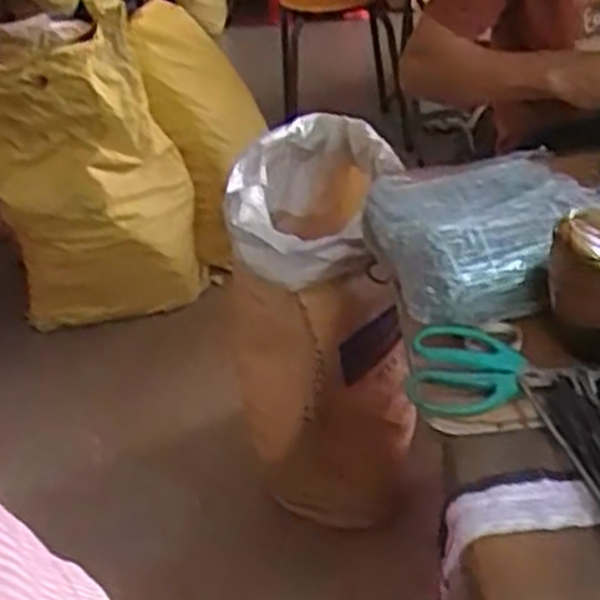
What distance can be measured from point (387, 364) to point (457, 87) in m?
0.446

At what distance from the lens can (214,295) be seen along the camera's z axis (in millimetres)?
2056

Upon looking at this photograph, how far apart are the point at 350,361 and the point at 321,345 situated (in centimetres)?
6.4

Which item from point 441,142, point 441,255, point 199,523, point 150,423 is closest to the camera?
point 441,255

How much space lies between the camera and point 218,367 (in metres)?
1.926

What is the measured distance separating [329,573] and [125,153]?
0.873 metres

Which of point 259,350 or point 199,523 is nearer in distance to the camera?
point 259,350

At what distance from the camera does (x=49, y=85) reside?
160.3cm

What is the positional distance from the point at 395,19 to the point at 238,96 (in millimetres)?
792

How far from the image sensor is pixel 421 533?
1348mm

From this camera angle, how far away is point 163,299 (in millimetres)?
1900

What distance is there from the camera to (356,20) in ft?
9.219

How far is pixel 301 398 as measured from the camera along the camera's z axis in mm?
1326

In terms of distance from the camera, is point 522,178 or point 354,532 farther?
point 354,532

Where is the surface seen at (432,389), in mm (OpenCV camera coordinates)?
(110, 74, 738)

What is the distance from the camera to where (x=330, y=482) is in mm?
1420

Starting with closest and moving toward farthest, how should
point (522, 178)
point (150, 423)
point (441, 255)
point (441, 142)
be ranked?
point (441, 255), point (522, 178), point (150, 423), point (441, 142)

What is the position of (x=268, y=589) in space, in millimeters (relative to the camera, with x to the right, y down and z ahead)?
(-52, 472, 1457)

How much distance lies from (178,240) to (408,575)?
852 millimetres

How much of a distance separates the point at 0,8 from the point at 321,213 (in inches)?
60.27

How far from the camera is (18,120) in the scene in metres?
1.672

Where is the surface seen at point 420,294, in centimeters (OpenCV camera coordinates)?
(10.4, -0.5, 77.3)

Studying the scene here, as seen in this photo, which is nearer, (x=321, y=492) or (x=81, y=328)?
(x=321, y=492)
